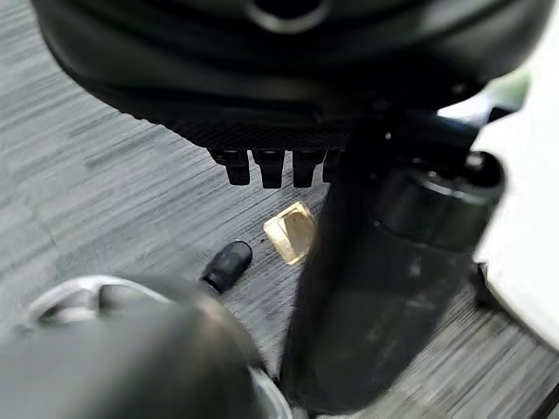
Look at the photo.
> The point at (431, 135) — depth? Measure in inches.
2.0 in.
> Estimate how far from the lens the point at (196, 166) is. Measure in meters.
0.604 m.
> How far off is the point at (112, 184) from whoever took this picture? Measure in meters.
0.574 m.
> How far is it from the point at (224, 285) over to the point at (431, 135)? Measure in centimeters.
55.5 cm.
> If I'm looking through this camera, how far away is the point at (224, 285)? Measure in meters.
0.556 m.
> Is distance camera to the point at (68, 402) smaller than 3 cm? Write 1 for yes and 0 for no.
0
